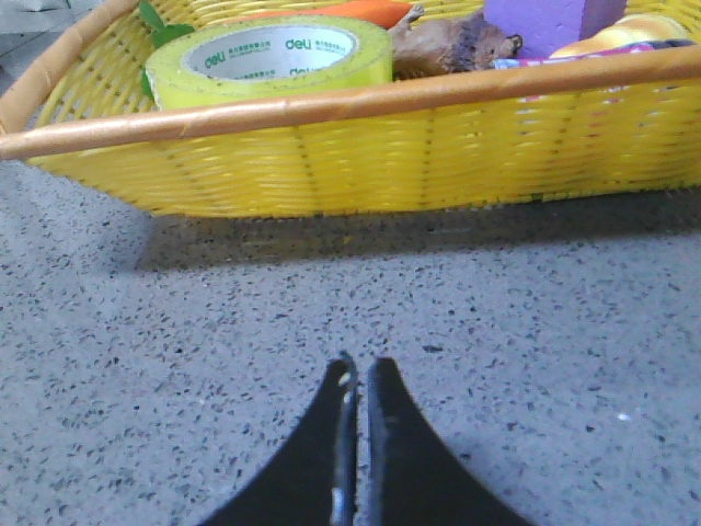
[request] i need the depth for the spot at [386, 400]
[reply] 3.6 inches
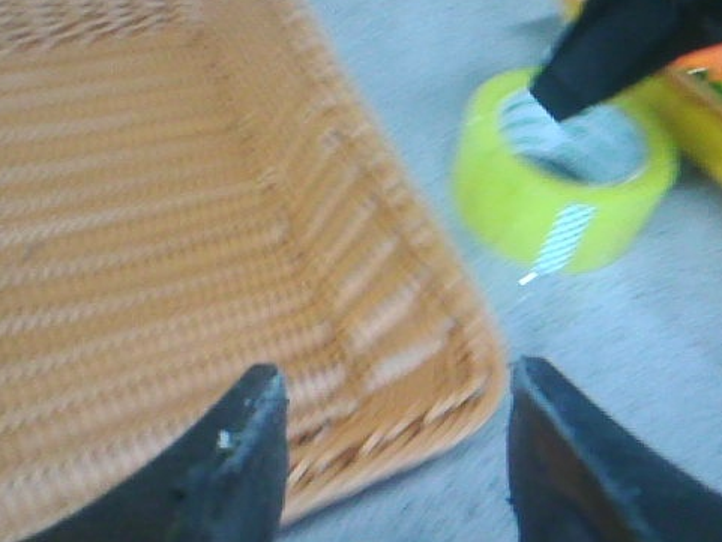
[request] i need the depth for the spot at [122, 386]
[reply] 11.4 inches
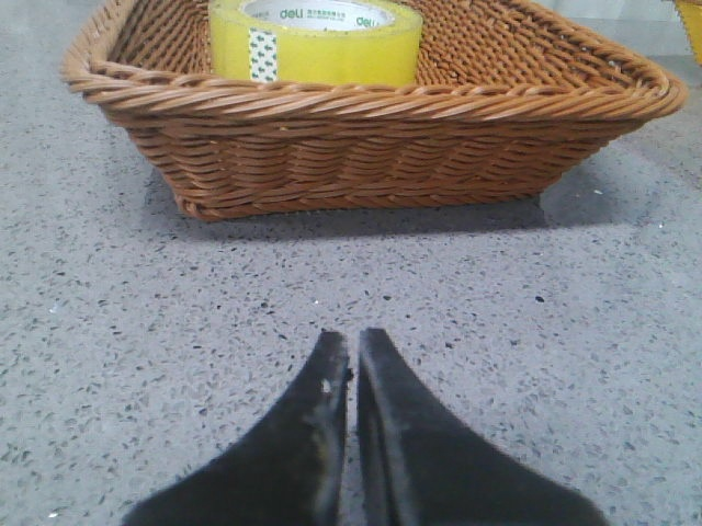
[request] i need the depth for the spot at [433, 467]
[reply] 2.5 inches
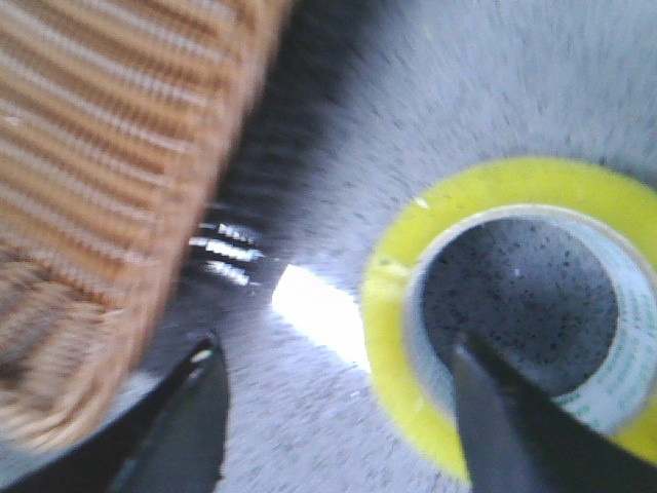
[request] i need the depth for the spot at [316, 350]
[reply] 9.5 inches
